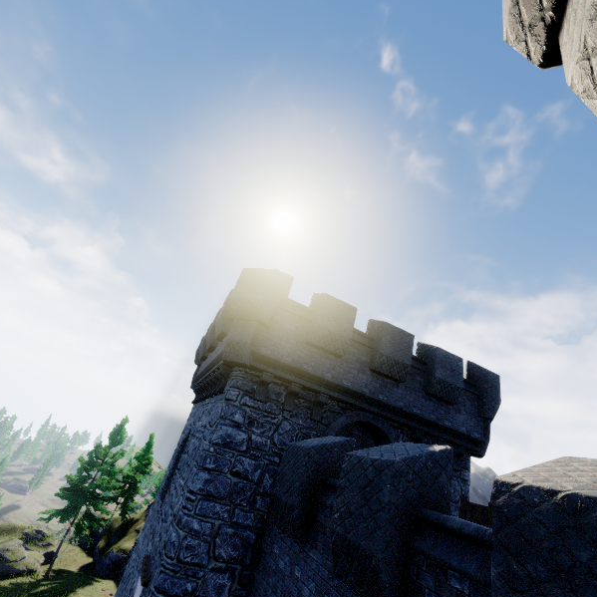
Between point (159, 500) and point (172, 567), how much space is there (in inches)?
264

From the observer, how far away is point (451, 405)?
12064 millimetres

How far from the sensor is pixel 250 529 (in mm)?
8606

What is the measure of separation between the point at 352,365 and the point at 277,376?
2.71 metres

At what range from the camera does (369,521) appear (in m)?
4.57

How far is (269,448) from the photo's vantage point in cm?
947

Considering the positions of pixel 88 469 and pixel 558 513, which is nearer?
pixel 558 513

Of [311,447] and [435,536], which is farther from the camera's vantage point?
[311,447]

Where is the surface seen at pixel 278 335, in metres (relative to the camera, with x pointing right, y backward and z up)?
(-0.63, -10.27, -1.18)

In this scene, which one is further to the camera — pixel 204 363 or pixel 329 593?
pixel 204 363

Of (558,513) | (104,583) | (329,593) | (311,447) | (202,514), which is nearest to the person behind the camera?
(558,513)

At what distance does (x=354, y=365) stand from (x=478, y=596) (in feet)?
25.2

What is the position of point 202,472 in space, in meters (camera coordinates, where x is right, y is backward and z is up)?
(-2.59, -8.71, -4.74)

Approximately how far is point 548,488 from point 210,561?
27.8ft

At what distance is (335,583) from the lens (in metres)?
5.41

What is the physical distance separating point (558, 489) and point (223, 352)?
27.9 feet

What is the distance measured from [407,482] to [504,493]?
6.01 feet

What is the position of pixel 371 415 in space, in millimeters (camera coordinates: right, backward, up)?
(2550, -11070, -4068)

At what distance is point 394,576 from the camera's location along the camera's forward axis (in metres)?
4.16

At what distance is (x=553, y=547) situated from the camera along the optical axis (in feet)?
8.48

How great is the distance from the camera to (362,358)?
11217 mm

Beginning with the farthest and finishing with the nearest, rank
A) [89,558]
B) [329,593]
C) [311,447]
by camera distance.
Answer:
[89,558] → [311,447] → [329,593]

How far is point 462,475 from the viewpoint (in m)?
11.8
